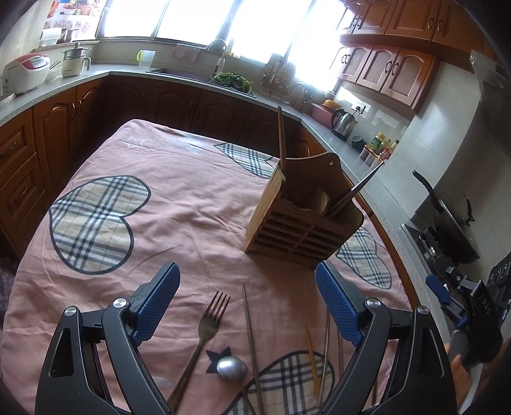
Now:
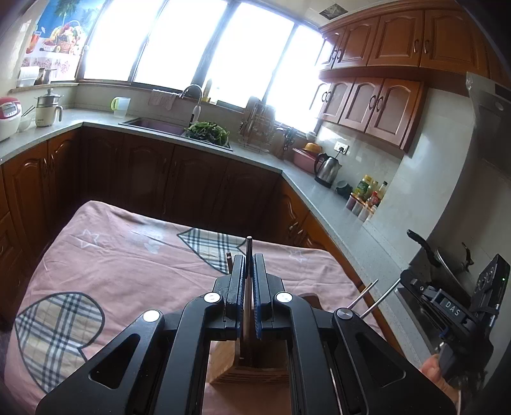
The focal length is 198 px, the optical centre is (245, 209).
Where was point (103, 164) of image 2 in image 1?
[129, 108]
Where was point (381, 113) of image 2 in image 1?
[396, 77]
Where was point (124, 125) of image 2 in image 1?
[152, 73]
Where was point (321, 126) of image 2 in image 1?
[340, 86]
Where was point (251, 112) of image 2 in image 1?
[273, 66]
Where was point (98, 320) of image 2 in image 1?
[144, 195]
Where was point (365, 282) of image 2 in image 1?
[376, 213]
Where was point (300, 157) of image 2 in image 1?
[318, 112]
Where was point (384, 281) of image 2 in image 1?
[393, 219]
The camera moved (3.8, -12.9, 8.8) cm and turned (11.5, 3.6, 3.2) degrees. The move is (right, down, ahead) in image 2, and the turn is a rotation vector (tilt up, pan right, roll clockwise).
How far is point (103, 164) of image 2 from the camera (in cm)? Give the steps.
Same point in image 1: (129, 108)
Lens distortion: too large to triangulate
Estimated depth: about 104.3 cm
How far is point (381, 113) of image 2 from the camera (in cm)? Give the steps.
Same point in image 1: (396, 77)
Lens distortion: too large to triangulate
Estimated depth: about 82.4 cm
